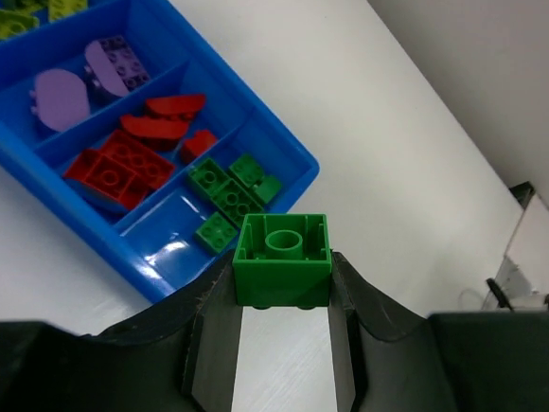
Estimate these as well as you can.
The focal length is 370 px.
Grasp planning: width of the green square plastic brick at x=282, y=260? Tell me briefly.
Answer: Somewhere near 3.3 centimeters.
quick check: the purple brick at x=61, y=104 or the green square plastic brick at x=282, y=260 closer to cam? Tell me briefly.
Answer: The green square plastic brick, by the look of it.
